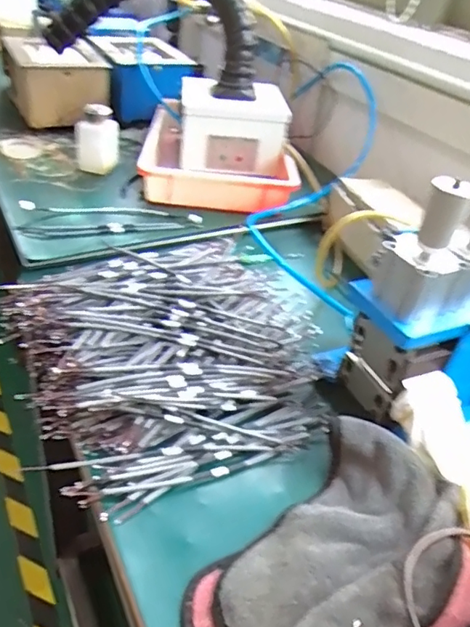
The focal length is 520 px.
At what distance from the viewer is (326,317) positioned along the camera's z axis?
27.93 inches

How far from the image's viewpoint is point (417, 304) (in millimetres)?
444

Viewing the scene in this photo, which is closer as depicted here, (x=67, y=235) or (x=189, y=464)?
(x=189, y=464)

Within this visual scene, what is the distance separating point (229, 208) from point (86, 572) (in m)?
0.77

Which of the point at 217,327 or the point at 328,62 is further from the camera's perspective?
the point at 328,62

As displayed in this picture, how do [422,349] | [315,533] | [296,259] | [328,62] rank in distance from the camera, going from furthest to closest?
[328,62]
[296,259]
[422,349]
[315,533]

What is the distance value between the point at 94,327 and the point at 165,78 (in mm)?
711

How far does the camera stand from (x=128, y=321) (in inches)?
20.37

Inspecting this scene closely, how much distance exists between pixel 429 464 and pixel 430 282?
7.09 inches

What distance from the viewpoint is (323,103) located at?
969 mm

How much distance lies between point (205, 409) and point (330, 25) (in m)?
0.80

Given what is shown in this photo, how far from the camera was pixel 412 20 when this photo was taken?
0.89 meters

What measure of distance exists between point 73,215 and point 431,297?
0.52 metres

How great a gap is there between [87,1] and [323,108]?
44.4 centimetres

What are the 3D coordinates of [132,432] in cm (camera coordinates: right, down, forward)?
(-9.3, 10.8, 47.1)

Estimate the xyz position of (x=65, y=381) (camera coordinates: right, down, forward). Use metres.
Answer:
(-0.161, 0.064, 0.487)

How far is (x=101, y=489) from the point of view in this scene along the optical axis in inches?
17.27

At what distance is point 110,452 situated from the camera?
46.1 centimetres

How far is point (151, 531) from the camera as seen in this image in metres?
0.43

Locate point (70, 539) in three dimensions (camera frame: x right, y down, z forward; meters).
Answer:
(-0.347, 0.477, 1.098)

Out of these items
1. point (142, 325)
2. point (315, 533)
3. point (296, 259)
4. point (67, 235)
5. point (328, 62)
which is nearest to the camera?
point (315, 533)

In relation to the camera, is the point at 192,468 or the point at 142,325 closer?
the point at 192,468

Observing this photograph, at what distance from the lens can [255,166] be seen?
0.90 m
